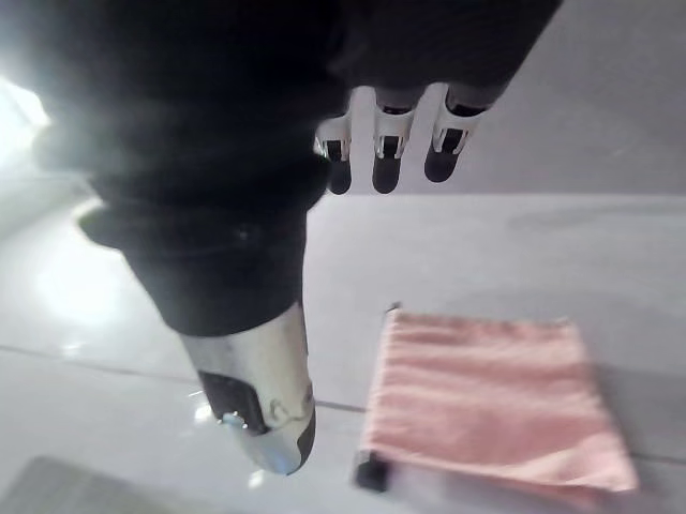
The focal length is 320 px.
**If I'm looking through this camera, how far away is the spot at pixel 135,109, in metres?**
Approx. 0.043 metres.

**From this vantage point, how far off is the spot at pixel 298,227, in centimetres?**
Approx. 6.5 centimetres.

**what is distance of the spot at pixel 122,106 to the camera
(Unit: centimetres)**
Approx. 4.3 centimetres.

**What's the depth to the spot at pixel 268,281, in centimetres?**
Approx. 6.6 centimetres.

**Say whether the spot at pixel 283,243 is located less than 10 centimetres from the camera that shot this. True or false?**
True.

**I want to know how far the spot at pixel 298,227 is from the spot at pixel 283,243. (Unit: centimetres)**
Approx. 0.4 centimetres.

